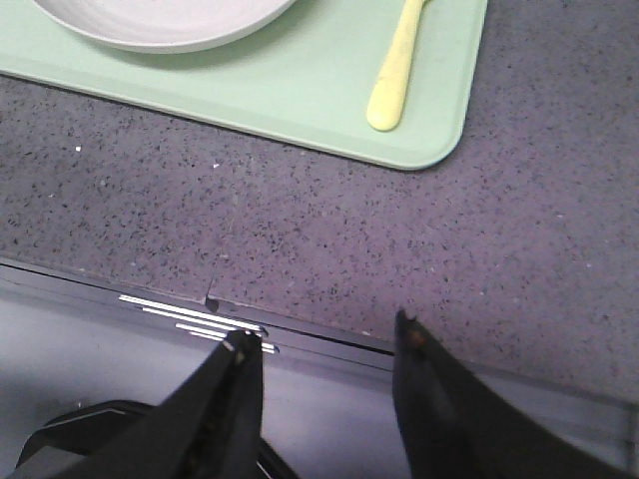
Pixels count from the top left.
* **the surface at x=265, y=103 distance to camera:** 327 millimeters
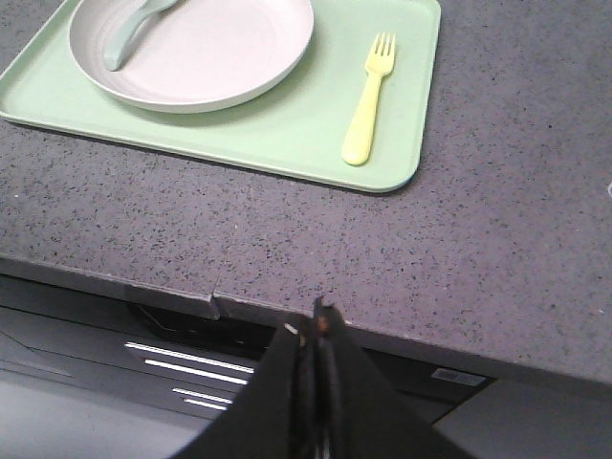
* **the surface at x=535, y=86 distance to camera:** 439 millimeters
